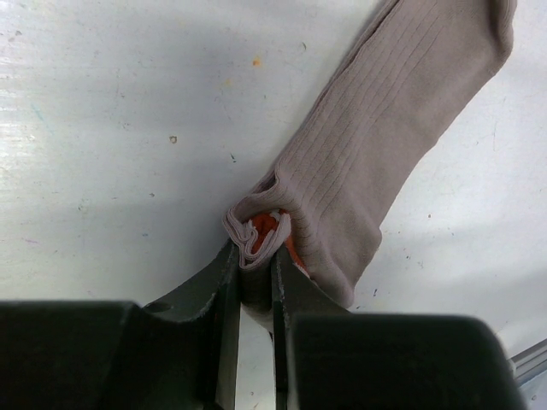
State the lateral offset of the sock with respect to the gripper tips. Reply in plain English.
Around 8.1 centimetres to the right.
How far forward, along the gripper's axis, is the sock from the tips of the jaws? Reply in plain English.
8.3 centimetres along the approach axis.
